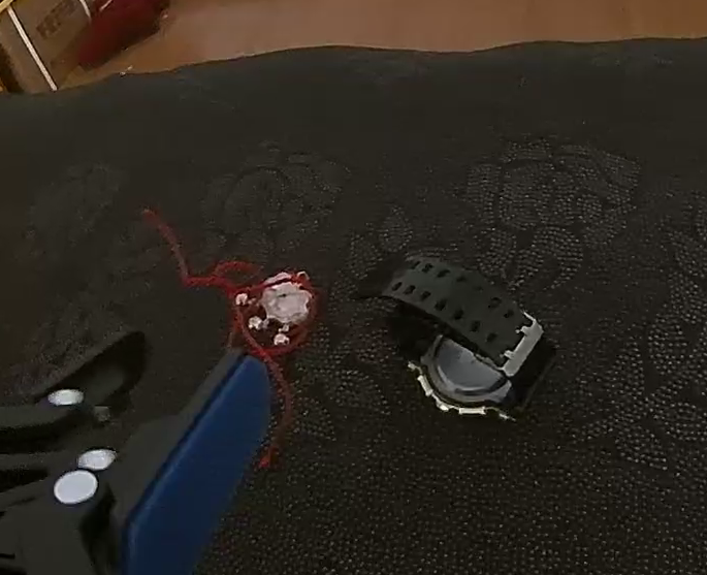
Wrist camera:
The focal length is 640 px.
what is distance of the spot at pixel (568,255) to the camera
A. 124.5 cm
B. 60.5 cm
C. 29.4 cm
C
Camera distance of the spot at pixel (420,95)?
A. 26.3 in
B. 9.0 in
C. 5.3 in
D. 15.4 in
D
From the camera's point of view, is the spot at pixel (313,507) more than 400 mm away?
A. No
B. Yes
A
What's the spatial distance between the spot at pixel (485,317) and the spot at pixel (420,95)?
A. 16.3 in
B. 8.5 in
B
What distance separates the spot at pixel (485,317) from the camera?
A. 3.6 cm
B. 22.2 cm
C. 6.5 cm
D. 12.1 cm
B
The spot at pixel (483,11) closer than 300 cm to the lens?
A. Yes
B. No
A
